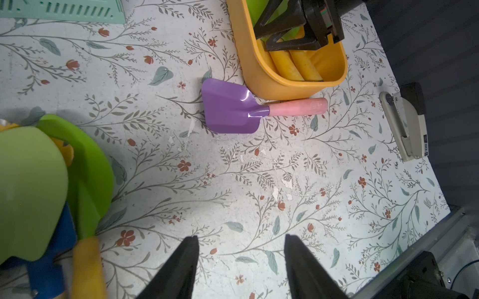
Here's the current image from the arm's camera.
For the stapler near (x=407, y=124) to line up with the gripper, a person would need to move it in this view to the left.
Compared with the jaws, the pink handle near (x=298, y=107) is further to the right in the image.
